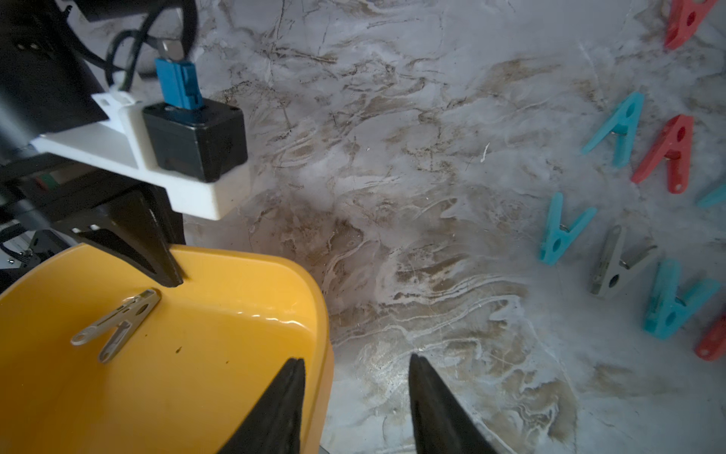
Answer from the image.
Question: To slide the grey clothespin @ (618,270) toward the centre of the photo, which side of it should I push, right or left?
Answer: right

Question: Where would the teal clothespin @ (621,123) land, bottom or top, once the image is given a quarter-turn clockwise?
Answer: bottom

